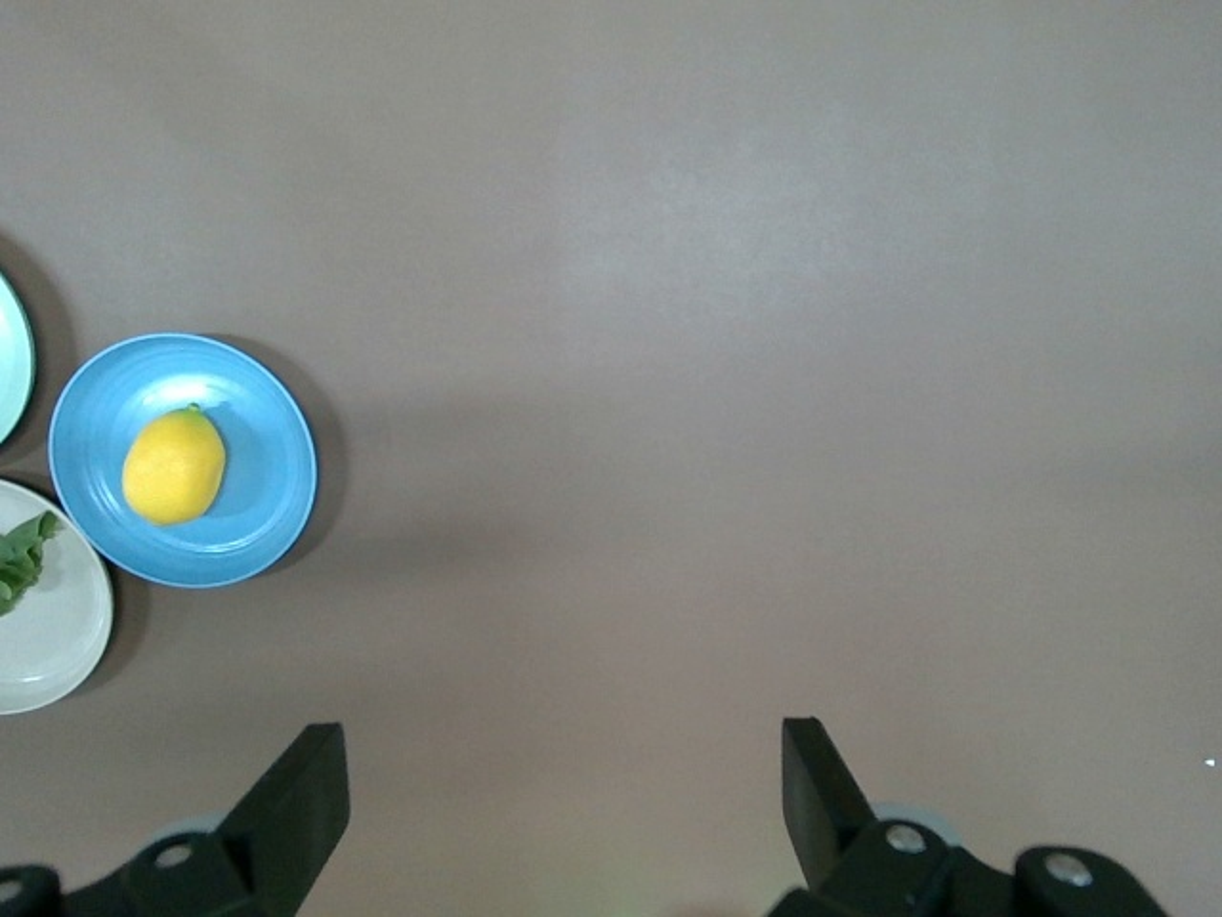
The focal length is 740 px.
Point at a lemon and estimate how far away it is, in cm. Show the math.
Pixel: (176, 457)
Edge pixels: (150, 423), (197, 517)
Apparent span = √((197 - 150)² + (517 - 423)²) = 105 px
Real span ≈ 7.6 cm
Depth = focal length × real span / apparent span = 740 × 7.6 / 105 = 53.6 cm
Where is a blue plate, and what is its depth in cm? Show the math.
Pixel: (146, 377)
Edge pixels: (85, 362), (280, 557)
Apparent span = √((280 - 85)² + (557 - 362)²) = 276 px
Real span ≈ 20.3 cm
Depth = focal length × real span / apparent span = 740 × 20.3 / 276 = 54.4 cm
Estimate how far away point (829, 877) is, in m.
0.097
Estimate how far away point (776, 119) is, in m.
0.555
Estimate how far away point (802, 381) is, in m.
0.594
